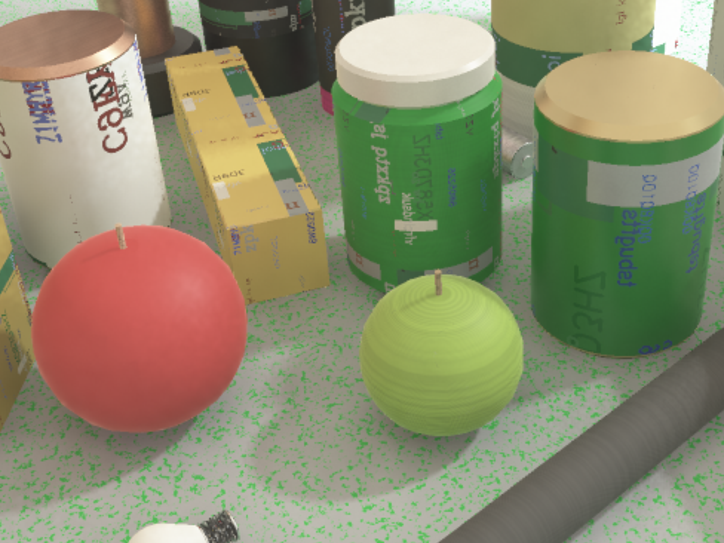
### Are the camera and the jar at (419,149) separated by more than 20 centimetres? Reply YES or NO.
YES.

### Checking: how far is the surface at (172,337) from my camera right now? (Unit: cm) Digits only.
40.2

### I'm wondering how far the jar at (419,149) is from the can at (71,128). (Unit: cm) Digits only.
15.8

### From the surface at (158,66), how far is the surface at (646,379)? (Unit: cm) Digits only.
35.6

### If you stretched a string from the surface at (201,205) straight to the surface at (61,172), how long would it be? (Unit: cm) Digits only.
9.8

